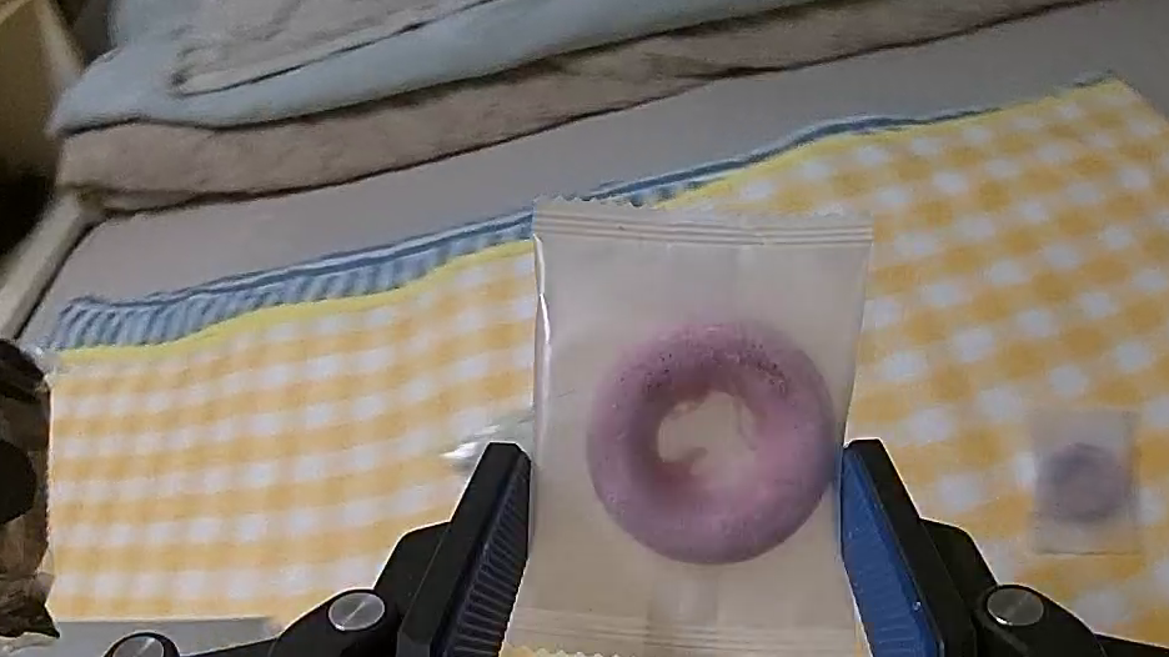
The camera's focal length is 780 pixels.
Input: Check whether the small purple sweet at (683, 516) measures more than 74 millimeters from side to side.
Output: Nope.
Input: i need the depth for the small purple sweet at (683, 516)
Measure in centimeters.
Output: 11.6 centimeters.
